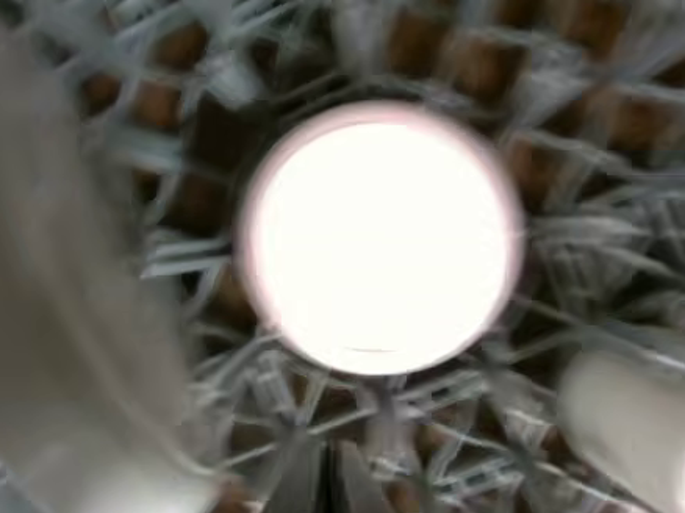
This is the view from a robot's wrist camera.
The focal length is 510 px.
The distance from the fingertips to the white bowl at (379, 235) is 11.3 cm.
